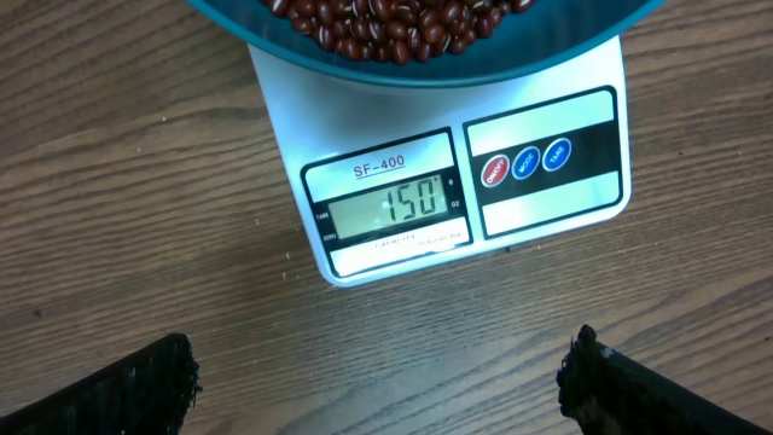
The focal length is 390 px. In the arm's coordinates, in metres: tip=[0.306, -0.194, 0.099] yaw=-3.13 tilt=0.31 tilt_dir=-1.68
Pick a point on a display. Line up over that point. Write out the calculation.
Display: pixel (404, 203)
Spot straight below the gripper: (378, 260)
Error right in the picture: about 0.011 m
Error up in the picture: about 0.027 m
Picture right, in the arm's axes = (cos(yaw), sin(yaw)) = (cos(-3.13), sin(-3.13)) = (-1.000, -0.012)
Picture up, in the arm's axes = (-sin(yaw), cos(yaw)) = (0.012, -1.000)
Move = error right * picture right + error up * picture up = 0.011 * (-1.000, -0.012) + 0.027 * (0.012, -1.000) = (-0.011, -0.027) m
Goal = tip + move = (0.306, -0.194) + (-0.011, -0.027) = (0.295, -0.221) m
Distance to move = sqrt((-0.011)^2 + (-0.027)^2) = 0.029 m
Lined up before the move (within 0.02 m)? 0.029 >= 0.02, so no
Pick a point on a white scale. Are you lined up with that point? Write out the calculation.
White scale: pixel (441, 174)
Spot straight below the gripper: (378, 260)
Error right in the picture: about 0.027 m
Error up in the picture: about 0.041 m
Picture right, in the arm's axes = (cos(yaw), sin(yaw)) = (cos(-3.13), sin(-3.13)) = (-1.000, -0.012)
Picture up, in the arm's axes = (-sin(yaw), cos(yaw)) = (0.012, -1.000)
Move = error right * picture right + error up * picture up = 0.027 * (-1.000, -0.012) + 0.041 * (0.012, -1.000) = (-0.027, -0.041) m
Goal = tip + move = (0.306, -0.194) + (-0.027, -0.041) = (0.279, -0.235) m
Distance to move = sqrt((-0.027)^2 + (-0.041)^2) = 0.049 m
Lined up (within 0.02 m)? 0.049 >= 0.02, so no
